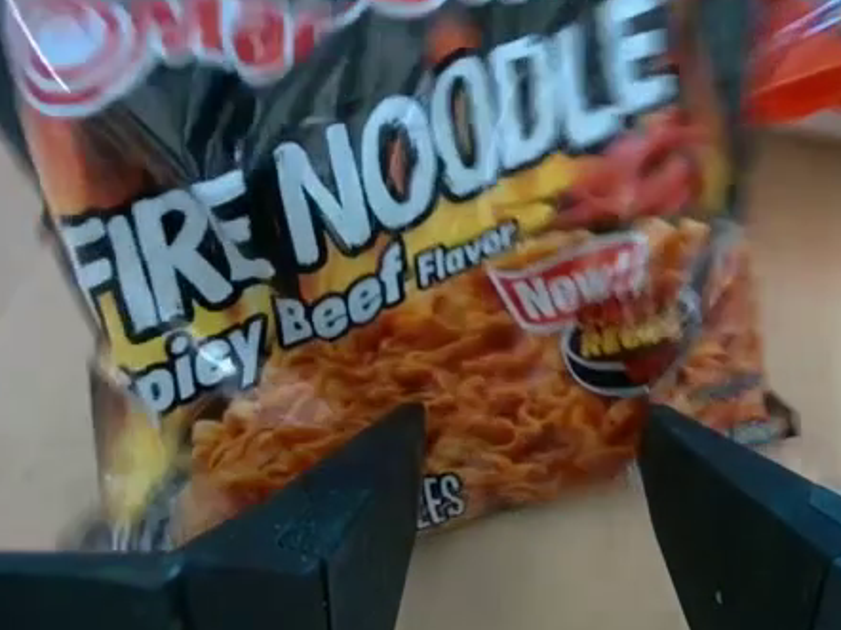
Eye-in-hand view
[request] Suppose the noodle packet near (387, 170) doesn't move. Would the gripper need to move left to come in line with it?
[reply] Yes.
[request] up or down in the image to move the gripper away from the noodle packet near (387, 170)?
[reply] Down.
